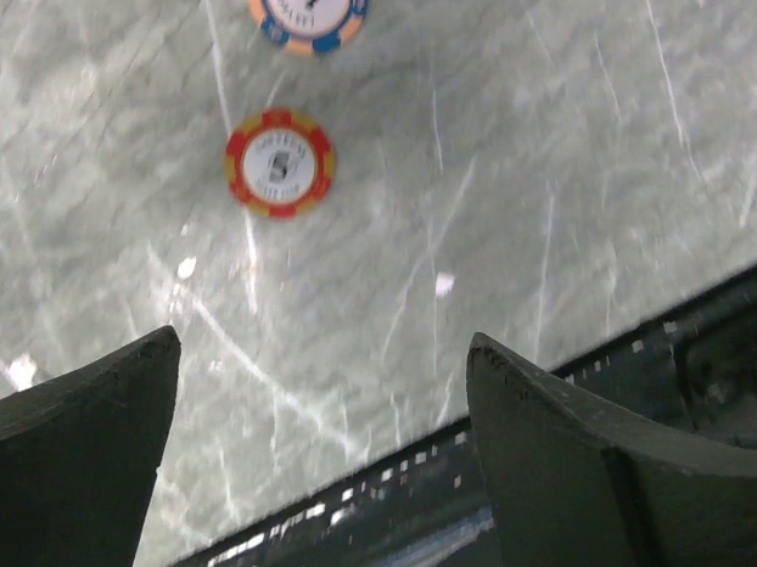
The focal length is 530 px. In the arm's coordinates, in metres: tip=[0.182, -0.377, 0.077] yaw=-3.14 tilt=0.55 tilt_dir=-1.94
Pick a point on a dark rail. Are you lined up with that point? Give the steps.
Dark rail: pixel (560, 445)
Where the gripper would land: (293, 260)
Gap right in the image ≈ 0.027 m
Gap up in the image ≈ 0.015 m (measured in the arm's xy plane; from this camera angle, the point appears below the landing spot)
Image right, in the arm's axes = (cos(yaw), sin(yaw)) = (cos(-3.14), sin(-3.14)) = (-1.000, -0.002)
Image up, in the arm's axes = (-sin(yaw), cos(yaw)) = (0.002, -1.000)
Move = gap right * image right + gap up * image up = 0.027 * (-1.000, -0.002) + 0.015 * (0.002, -1.000) = (-0.027, -0.015) m
New position = tip + move = (0.182, -0.377) + (-0.027, -0.015) = (0.155, -0.392) m
Distance to move = sqrt((-0.027)^2 + (-0.015)^2) = 0.031 m
Lined up (within 0.02 m)? 0.031 >= 0.02, so no
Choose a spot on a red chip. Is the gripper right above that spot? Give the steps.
Red chip: pixel (278, 164)
Where the gripper would land: (293, 260)
Gap right in the image ≈ -0.006 m
Gap up in the image ≈ 0.039 m
Image right, in the arm's axes = (cos(yaw), sin(yaw)) = (cos(-3.14), sin(-3.14)) = (-1.000, -0.002)
Image up, in the arm's axes = (-sin(yaw), cos(yaw)) = (0.002, -1.000)
Move = gap right * image right + gap up * image up = -0.006 * (-1.000, -0.002) + 0.039 * (0.002, -1.000) = (0.006, -0.039) m
New position = tip + move = (0.182, -0.377) + (0.006, -0.039) = (0.188, -0.416) m
Distance to move = sqrt(0.006^2 + (-0.039)^2) = 0.039 m
Lined up (within 0.02 m)? 0.039 >= 0.02, so no
